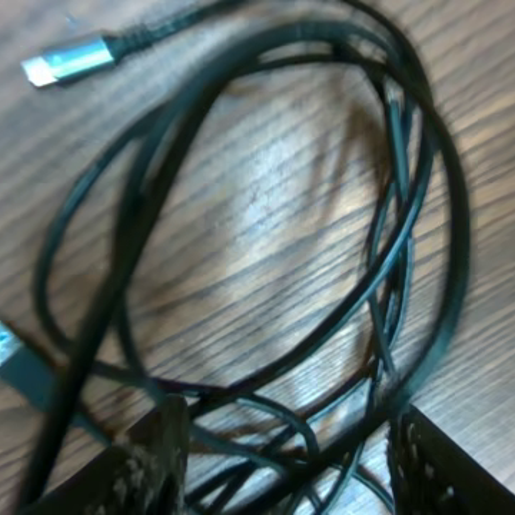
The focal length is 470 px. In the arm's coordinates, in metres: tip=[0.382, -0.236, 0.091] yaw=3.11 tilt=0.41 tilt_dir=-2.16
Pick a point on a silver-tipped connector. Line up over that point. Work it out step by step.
Silver-tipped connector: at (80, 57)
Going straight down, the gripper lands at: (239, 316)
Error right in the picture ≈ -0.056 m
Error up in the picture ≈ 0.094 m
Picture right, in the arm's axes = (cos(yaw), sin(yaw)) = (cos(3.11), sin(3.11)) = (-1.000, 0.032)
Picture up, in the arm's axes = (-sin(yaw), cos(yaw)) = (-0.032, -1.000)
Move = error right * picture right + error up * picture up = -0.056 * (-1.000, 0.032) + 0.094 * (-0.032, -1.000) = (0.053, -0.096) m
Goal = tip + move = (0.382, -0.236) + (0.053, -0.096) = (0.435, -0.332) m
Length of the move = sqrt(0.053^2 + (-0.096)^2) = 0.110 m
Lined up before the move (within 0.02 m)? 0.110 >= 0.02, so no
